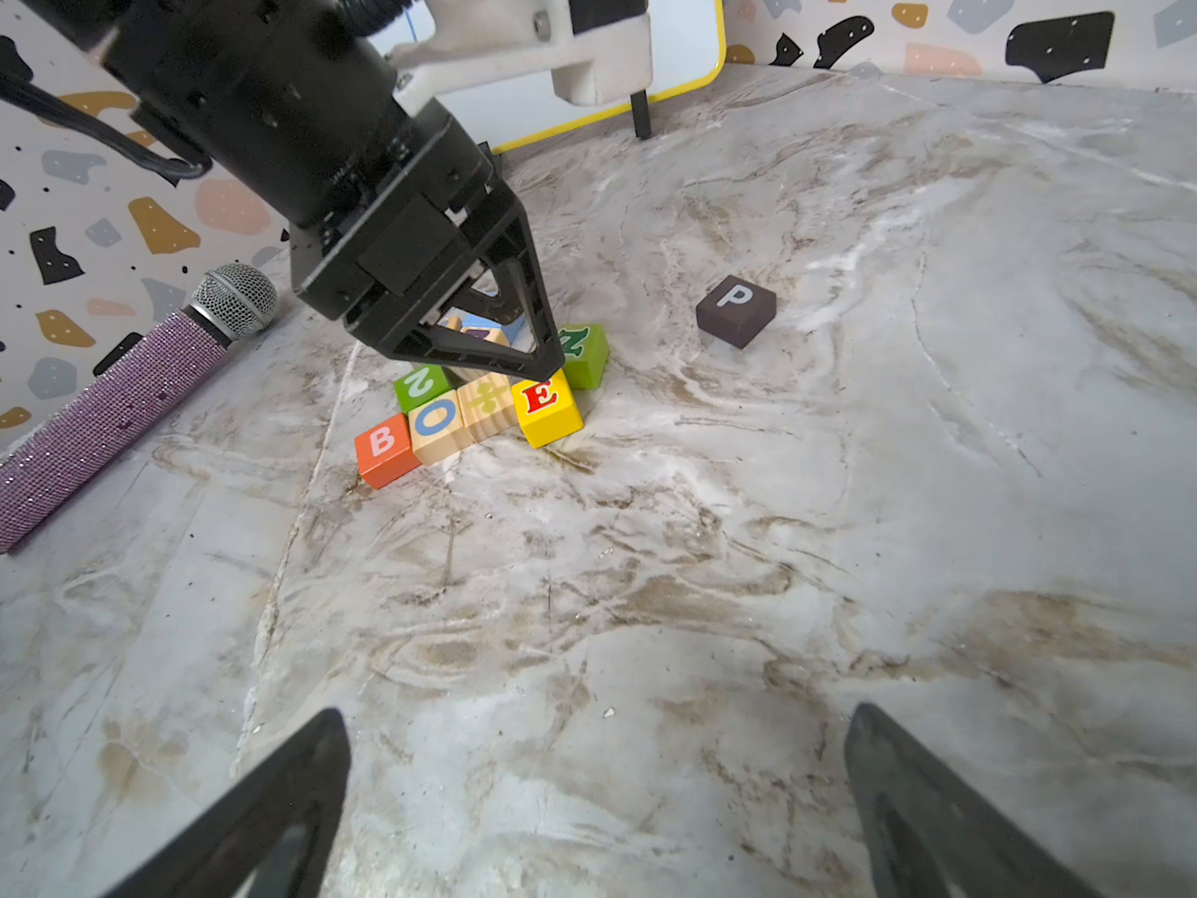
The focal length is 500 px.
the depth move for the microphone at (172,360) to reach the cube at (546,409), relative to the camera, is closer
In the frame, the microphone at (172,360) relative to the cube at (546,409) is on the left.
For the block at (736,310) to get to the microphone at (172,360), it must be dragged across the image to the left.
